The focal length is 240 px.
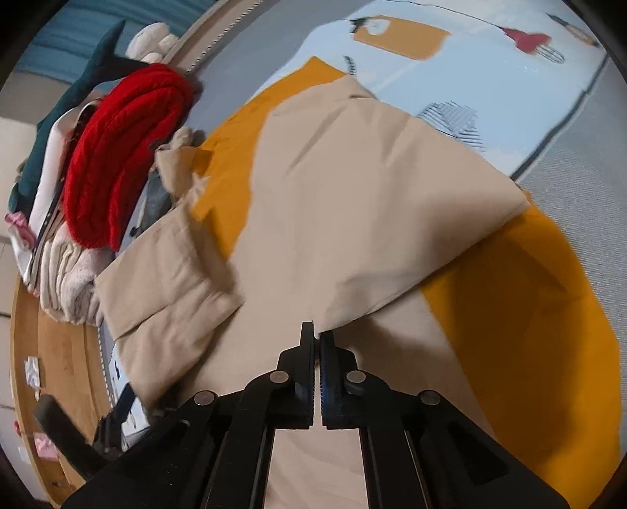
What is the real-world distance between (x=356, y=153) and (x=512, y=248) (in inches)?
3.66

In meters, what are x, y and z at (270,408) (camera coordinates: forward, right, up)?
(0.064, -0.013, -0.043)

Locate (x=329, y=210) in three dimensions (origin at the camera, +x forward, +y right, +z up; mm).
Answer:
(115, 7, 27)

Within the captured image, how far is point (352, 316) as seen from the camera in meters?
0.113

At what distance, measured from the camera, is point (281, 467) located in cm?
14.0

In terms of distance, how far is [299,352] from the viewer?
0.299 ft

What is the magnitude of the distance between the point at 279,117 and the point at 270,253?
0.091 m

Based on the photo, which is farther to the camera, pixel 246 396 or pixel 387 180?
pixel 387 180

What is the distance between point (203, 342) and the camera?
16.8 centimetres

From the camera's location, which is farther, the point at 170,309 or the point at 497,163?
the point at 170,309

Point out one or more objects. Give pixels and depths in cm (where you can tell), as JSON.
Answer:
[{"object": "printed pale-blue sheet", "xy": [490, 71]}, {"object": "red folded blanket", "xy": [122, 157], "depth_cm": 42.4}, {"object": "grey cover", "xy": [580, 165]}, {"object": "wooden floor", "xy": [51, 352]}, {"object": "jacket", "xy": [372, 219], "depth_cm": 10.3}]

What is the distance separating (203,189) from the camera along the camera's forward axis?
0.258 meters

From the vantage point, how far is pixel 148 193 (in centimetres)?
29.2

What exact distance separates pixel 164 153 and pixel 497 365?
36.6 cm

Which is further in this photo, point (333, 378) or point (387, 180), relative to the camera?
point (387, 180)

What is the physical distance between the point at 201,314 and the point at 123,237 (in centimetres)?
68.1

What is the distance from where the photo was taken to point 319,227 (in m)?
0.120

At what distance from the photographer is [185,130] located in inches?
12.26
